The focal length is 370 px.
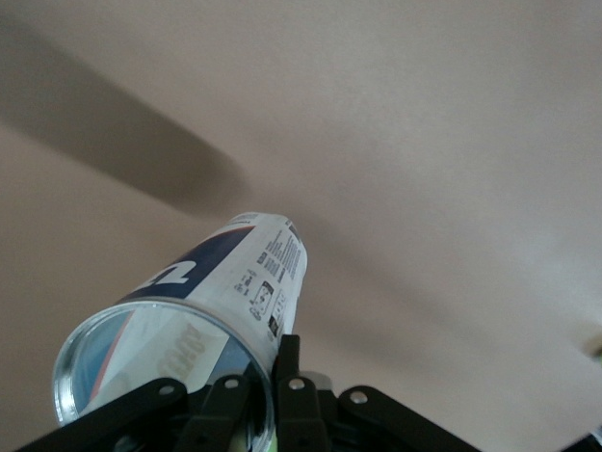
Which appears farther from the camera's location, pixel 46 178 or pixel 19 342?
pixel 19 342

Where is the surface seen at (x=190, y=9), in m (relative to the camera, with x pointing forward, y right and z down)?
(0.297, -0.088, -0.173)

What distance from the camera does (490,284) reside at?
0.577 metres

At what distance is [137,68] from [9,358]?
38.5 cm

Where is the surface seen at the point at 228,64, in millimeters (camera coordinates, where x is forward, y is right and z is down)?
(325, -63, -141)

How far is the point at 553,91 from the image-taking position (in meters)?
0.413

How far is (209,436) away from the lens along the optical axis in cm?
8.8

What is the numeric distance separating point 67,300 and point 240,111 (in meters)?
0.290

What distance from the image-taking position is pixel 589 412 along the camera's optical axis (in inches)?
37.96

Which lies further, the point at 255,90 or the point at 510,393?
the point at 510,393

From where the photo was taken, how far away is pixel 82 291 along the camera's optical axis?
0.417 metres

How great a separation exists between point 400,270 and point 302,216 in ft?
0.573

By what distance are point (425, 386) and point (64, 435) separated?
72.4 cm

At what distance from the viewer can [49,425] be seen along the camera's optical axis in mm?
527

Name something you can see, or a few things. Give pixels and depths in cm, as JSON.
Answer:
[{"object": "can", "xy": [232, 274], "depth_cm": 15.1}]

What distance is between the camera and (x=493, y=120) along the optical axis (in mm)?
417

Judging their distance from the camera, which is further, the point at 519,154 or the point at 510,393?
the point at 510,393

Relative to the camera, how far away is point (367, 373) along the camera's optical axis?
0.633m
